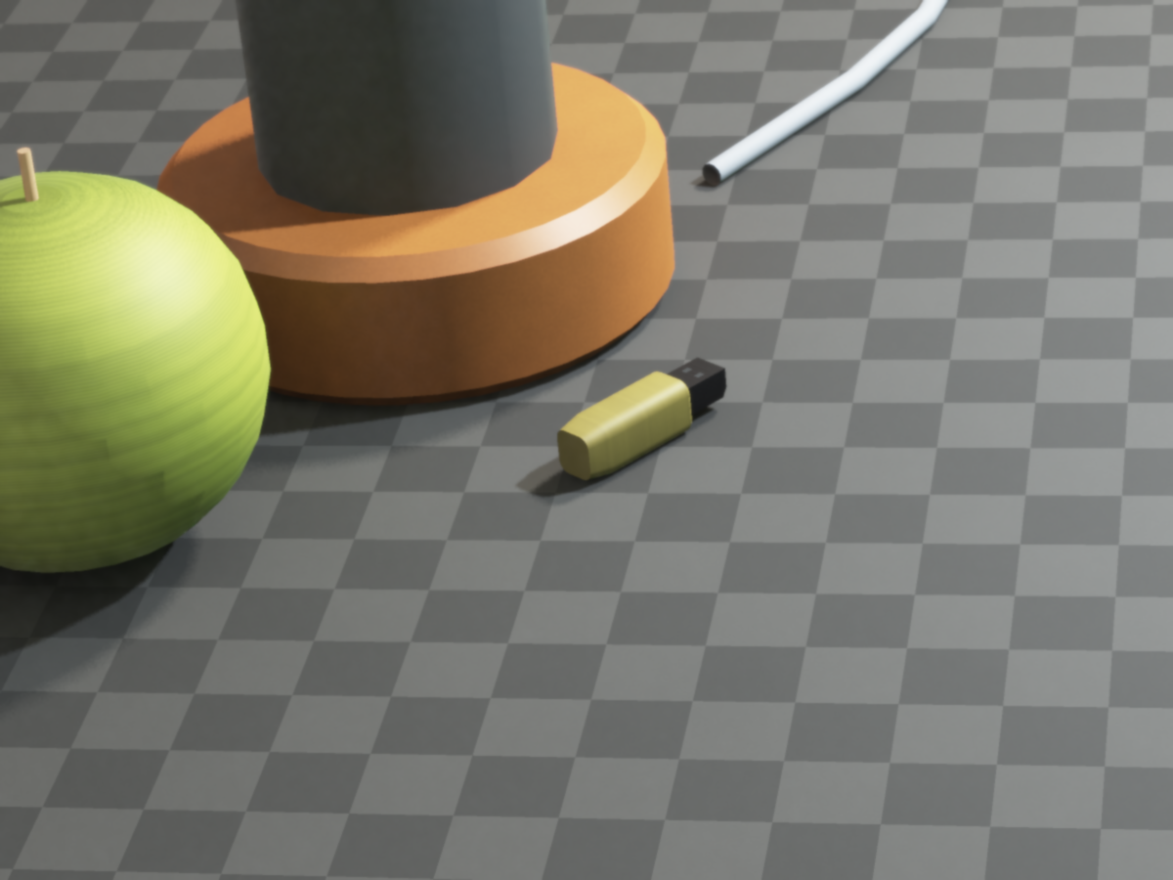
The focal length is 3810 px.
Looking at this photo, what's the depth of the spot at pixel 1024,572 in cm? Leave out the unit. Answer: 72.4
What's the distance from my viewpoint to the spot at pixel 980,549 in cm? Leave out the unit. Answer: 73.3
how far between the spot at pixel 565,428 and the plug at 638,418
Give it in cm. Leave out the unit. Answer: 1.5
What distance is the plug at 638,418 from the camera at in cm? Leave out the unit. Answer: 76.9
